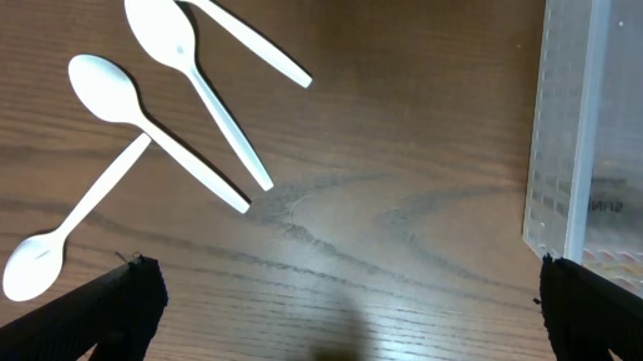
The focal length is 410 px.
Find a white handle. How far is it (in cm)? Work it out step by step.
Position in the image: (121, 166)
Opposite edges: (60, 233), (147, 136)
Size in the image = √((147 − 60)² + (233 − 136)²) = 130 px
True size ≈ 10.0 cm
Depth = focal length × true size / size in the image = 410 × 10.0 / 130 = 31.5 cm
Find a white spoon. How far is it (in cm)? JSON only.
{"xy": [104, 87], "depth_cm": 28.9}
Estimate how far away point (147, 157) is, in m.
0.294
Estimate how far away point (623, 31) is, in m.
0.276
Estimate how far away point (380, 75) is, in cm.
28.5
